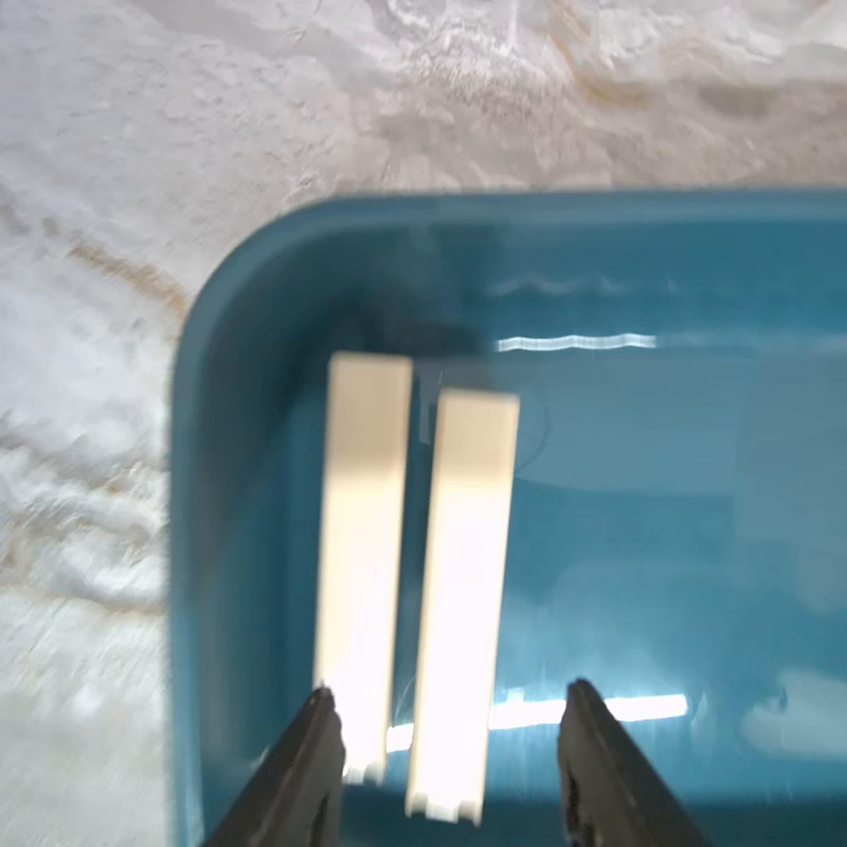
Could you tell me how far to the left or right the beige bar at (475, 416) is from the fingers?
About 0.007 meters to the right.

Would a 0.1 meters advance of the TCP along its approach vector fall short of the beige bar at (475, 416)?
no

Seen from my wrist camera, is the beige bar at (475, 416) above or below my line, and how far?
That's 0.023 meters up, gripper frame.

